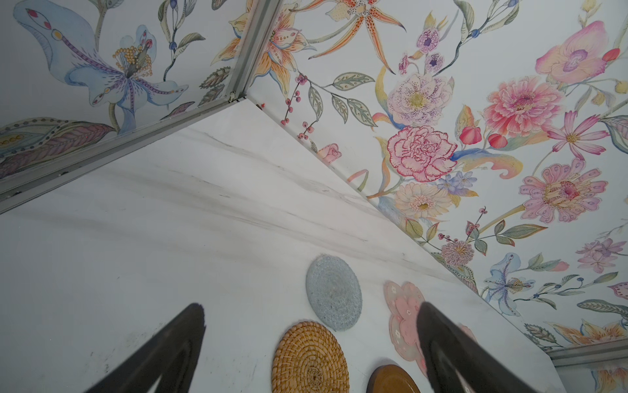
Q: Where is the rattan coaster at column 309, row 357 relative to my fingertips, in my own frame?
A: right: 0.0cm / down: 20.3cm / forward: 9.5cm
